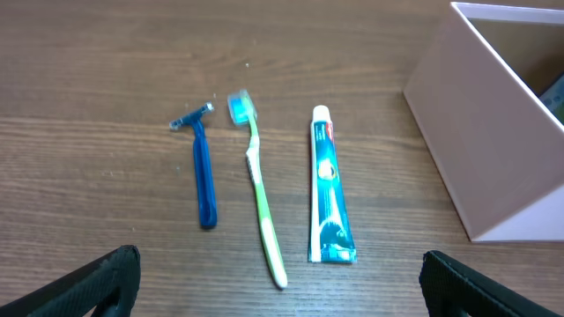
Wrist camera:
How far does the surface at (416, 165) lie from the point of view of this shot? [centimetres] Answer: 26.9 cm from the camera.
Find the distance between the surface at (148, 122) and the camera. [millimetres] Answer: 272 mm or so.
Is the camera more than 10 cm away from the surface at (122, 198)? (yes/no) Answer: Yes
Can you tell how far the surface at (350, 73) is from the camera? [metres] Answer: Around 0.351 m.
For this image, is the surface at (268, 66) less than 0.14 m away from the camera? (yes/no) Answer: No
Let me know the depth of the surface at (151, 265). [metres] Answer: 0.194 m, roughly.
